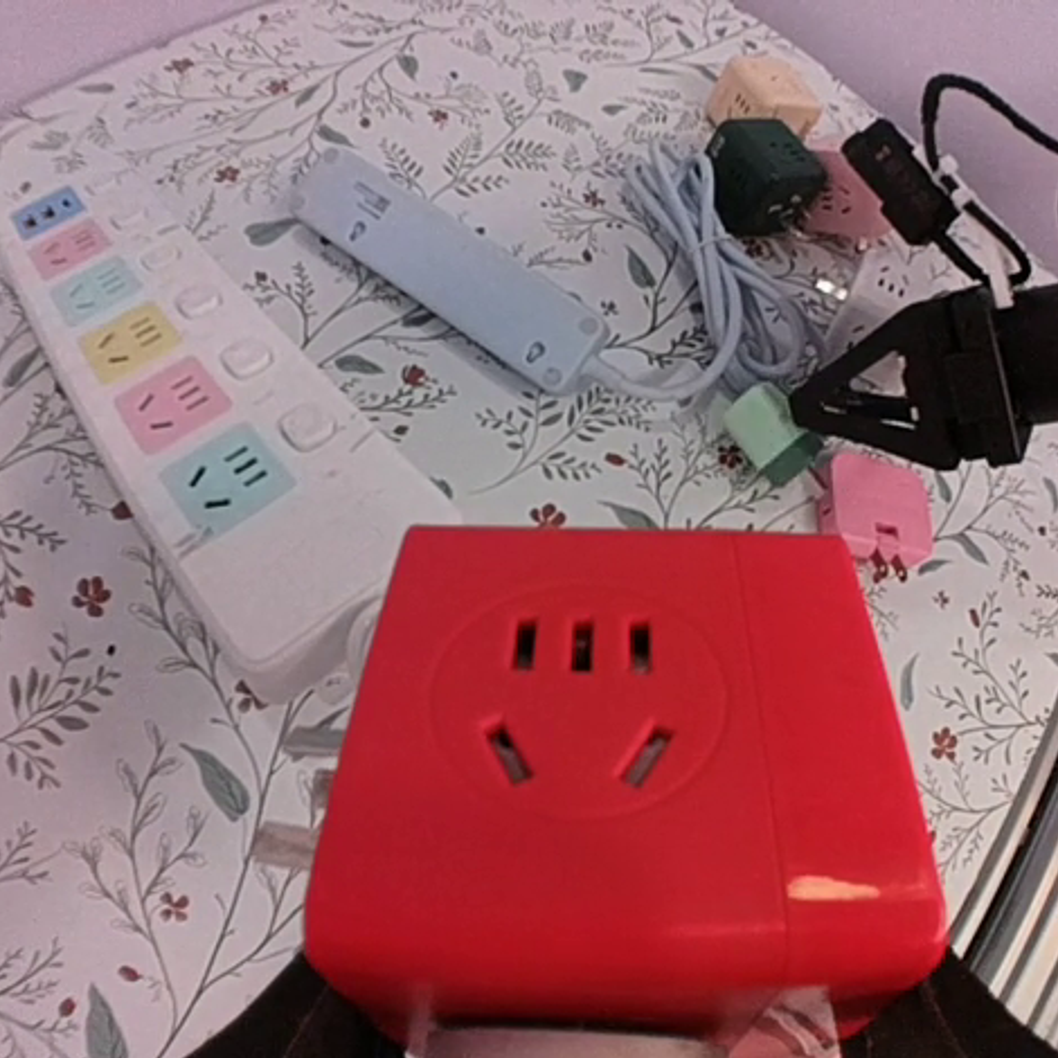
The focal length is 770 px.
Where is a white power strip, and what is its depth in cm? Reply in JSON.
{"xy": [433, 257], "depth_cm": 33.2}
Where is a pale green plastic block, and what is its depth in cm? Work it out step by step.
Position in the image: (764, 428)
Opposite edges: (740, 396), (805, 472)
Apparent size = sqrt((805 - 740)^2 + (472 - 396)^2) = 100 px
Actual size ≈ 4.8 cm
Depth = focal length * actual size / apparent size = 770 * 4.8 / 100 = 37.0 cm
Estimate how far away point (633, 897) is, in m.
0.061
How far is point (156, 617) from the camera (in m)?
0.262
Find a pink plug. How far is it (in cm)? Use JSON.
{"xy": [874, 505], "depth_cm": 38.3}
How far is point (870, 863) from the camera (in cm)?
6.3
